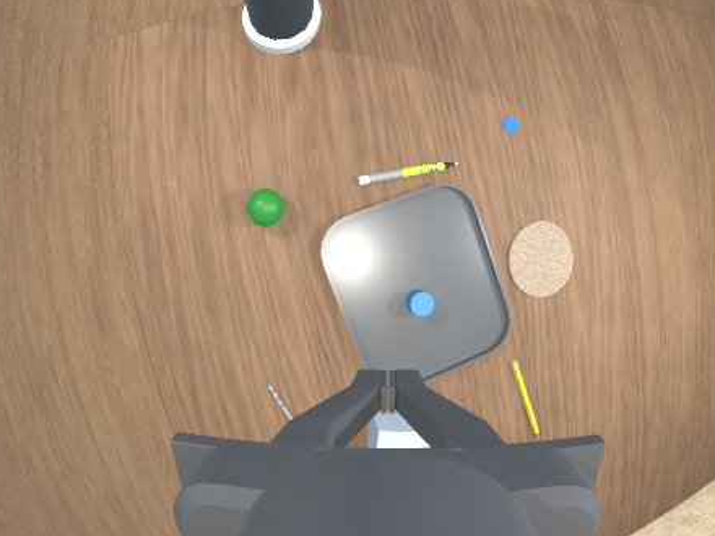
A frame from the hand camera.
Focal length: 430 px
What distance along the pointing axis separates the jaws from the cylinder at column 420, row 302?
(1) 176 mm
(2) 426 mm
(3) 113 mm
(4) 274 mm
(4) 274 mm
Measure how far the coaster at column 540, row 259 sits above or below the gripper's centerline in the wrist view. In mm, please.
9 mm up
How far to go forward till I'm level with the tray at column 407, row 260?
(1) 428 mm
(2) 301 mm
(2) 301 mm
From fingertips to the pen at column 403, row 172, what's the distance?
(1) 149 mm
(2) 320 mm
(3) 690 mm
(4) 69 mm
(2) 320 mm
distance gripper fingertips→the pencil at column 525, row 397?
(1) 94 mm
(2) 191 mm
(3) 391 mm
(3) 391 mm
Along the approach direction, how far must the gripper still advance to reach the ball at column 265, row 207?
(1) 114 mm
(2) 241 mm
(2) 241 mm
